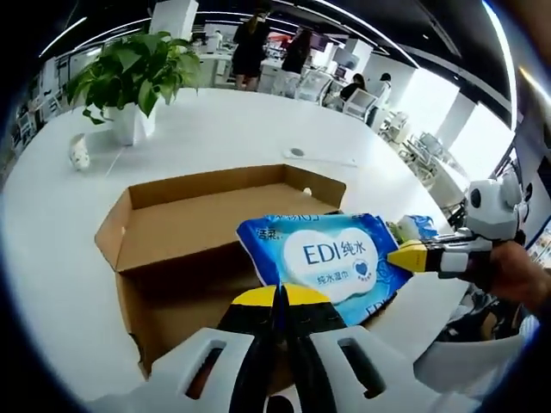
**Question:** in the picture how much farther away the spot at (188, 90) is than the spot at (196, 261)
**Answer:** 50.3 centimetres

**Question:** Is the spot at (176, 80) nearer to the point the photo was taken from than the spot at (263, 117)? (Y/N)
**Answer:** Y

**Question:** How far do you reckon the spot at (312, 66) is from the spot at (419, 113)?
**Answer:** 316.9 centimetres

